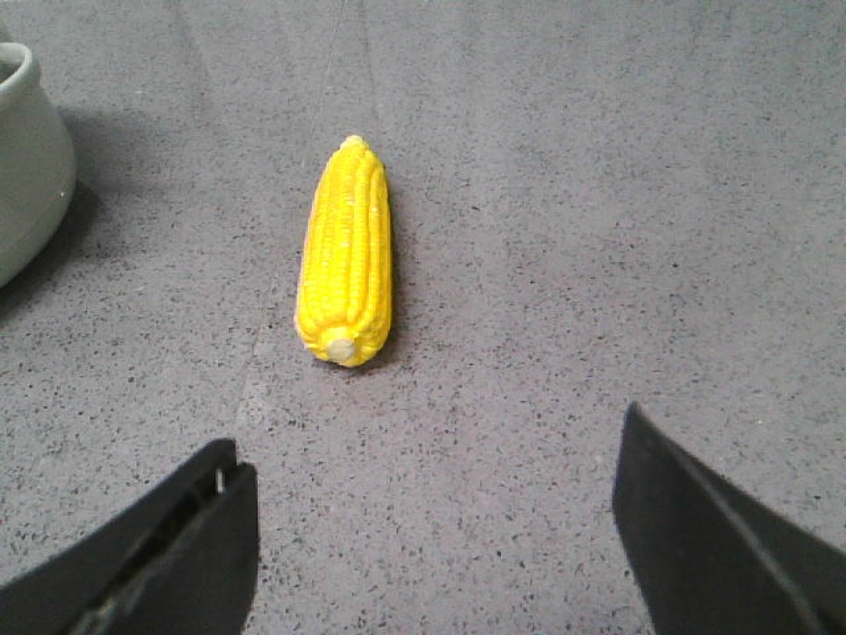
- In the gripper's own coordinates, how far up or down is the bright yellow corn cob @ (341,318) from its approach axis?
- Down: 4.6 cm.
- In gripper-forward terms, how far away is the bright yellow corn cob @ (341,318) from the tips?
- Roughly 19.2 cm.
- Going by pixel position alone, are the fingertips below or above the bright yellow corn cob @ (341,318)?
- Below.
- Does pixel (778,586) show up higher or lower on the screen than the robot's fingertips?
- Lower.
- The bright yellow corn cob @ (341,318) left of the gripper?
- Yes.
